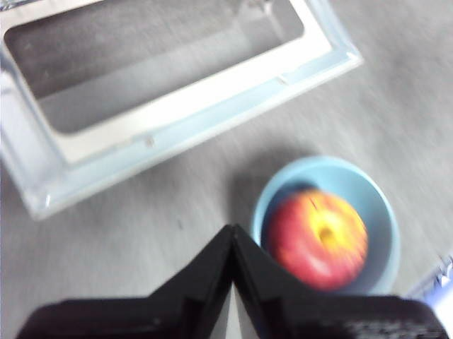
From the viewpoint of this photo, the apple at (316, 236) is 23 cm away.
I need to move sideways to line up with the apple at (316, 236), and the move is 6 cm right.
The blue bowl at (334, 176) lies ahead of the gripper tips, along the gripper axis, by 15 cm.
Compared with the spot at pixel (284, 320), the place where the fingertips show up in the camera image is higher.
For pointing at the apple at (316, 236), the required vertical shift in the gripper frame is down.
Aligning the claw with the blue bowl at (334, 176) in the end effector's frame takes 9 cm right and 3 cm down.
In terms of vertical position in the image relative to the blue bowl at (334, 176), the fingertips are further down.
